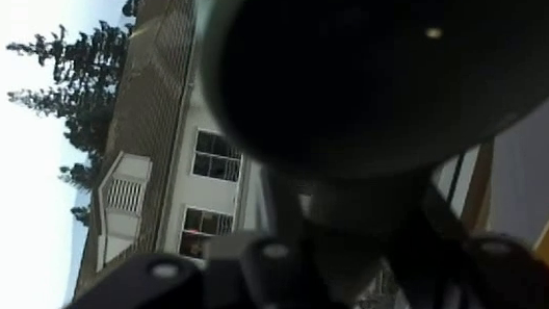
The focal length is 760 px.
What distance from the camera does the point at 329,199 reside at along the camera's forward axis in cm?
14.1

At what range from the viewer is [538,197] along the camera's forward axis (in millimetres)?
588

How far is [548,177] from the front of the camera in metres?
0.581

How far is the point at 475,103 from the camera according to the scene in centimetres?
13.0

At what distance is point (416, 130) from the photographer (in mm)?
131

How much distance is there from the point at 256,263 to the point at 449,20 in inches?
1.99

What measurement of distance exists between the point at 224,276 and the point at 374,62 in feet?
0.145

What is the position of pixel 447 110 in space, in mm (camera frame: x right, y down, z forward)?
(29, -7, 131)

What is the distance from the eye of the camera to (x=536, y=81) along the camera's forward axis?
0.411 feet

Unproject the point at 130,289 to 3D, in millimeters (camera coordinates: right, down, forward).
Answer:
(-21, 20, 112)

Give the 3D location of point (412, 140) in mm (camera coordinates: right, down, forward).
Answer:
(23, -2, 131)

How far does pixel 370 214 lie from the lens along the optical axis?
14.3 centimetres

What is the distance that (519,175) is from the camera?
24.52 inches

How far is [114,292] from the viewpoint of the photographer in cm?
11.2
